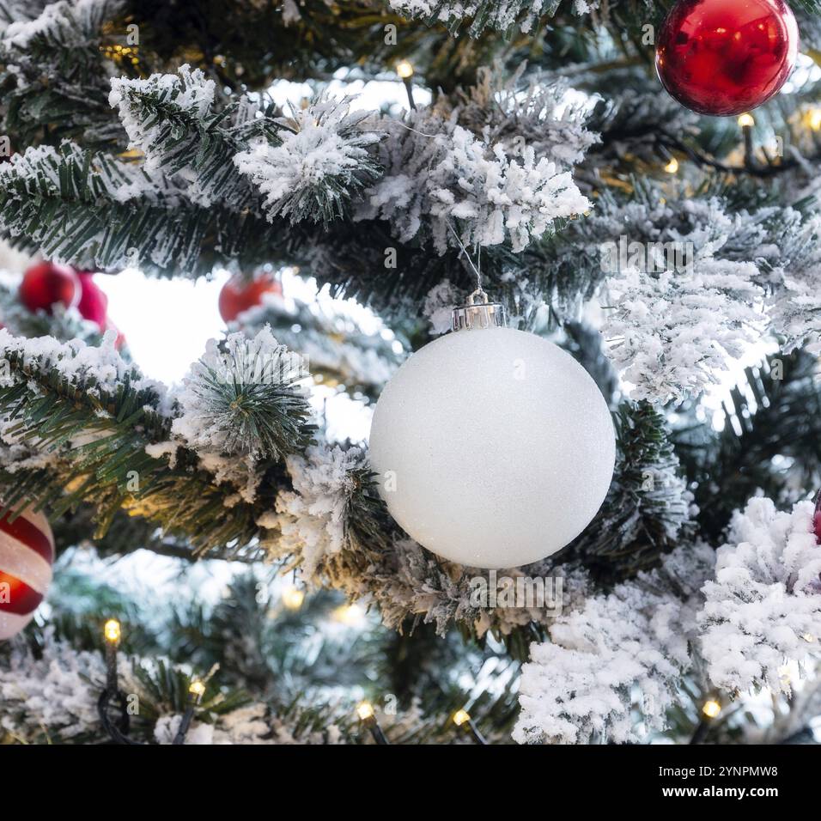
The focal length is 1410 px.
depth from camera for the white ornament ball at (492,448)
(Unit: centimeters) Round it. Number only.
46
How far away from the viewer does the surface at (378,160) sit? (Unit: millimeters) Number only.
507
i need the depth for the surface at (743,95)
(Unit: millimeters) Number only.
502
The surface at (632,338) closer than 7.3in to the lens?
no
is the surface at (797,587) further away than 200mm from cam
yes
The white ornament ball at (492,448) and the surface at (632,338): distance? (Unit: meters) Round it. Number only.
0.06
